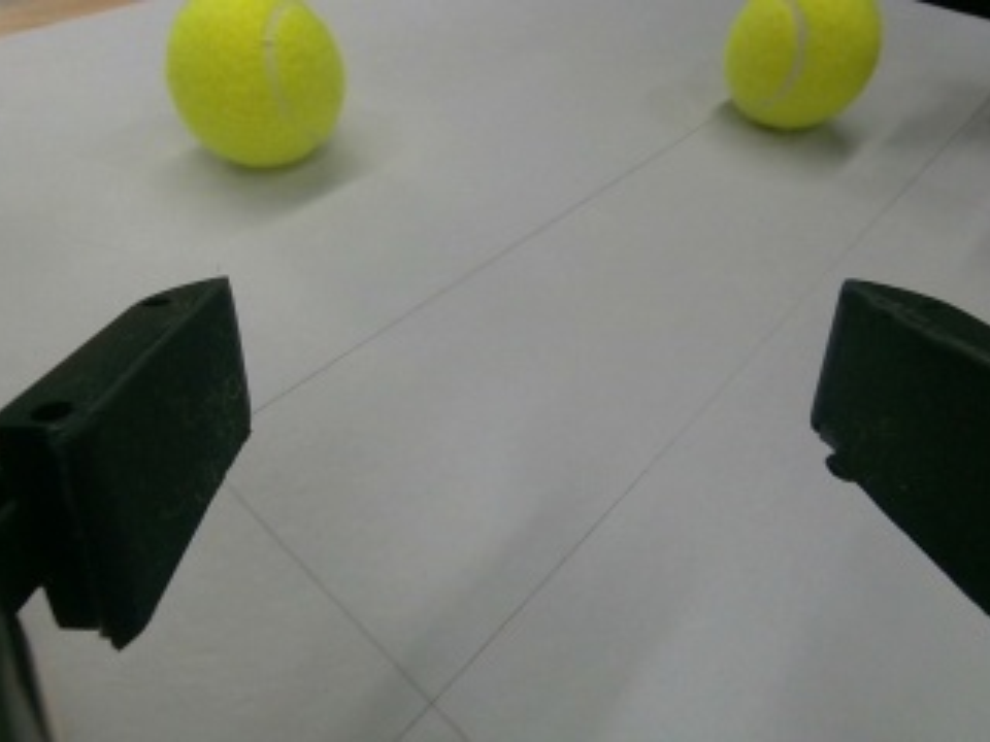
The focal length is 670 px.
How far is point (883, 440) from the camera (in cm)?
8.5
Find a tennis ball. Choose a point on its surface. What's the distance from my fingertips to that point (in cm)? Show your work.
Where the fingertips would meet: pixel (517, 341), depth ≈ 10.8 cm
Tennis ball: pixel (255, 63), depth ≈ 23.3 cm
Forward = object depth - fingertip depth = 23.3 - 10.8 = 12.5 cm
Right of the fingertips ≈ -8.6 cm
Down from the fingertips ≈ -10.3 cm
Straight-line distance = √(forward² + right² + down²) = √(12.5² + (-8.6)² + (-10.3)²) = 18.3 cm
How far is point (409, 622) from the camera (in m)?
0.151
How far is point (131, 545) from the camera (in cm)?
7.0
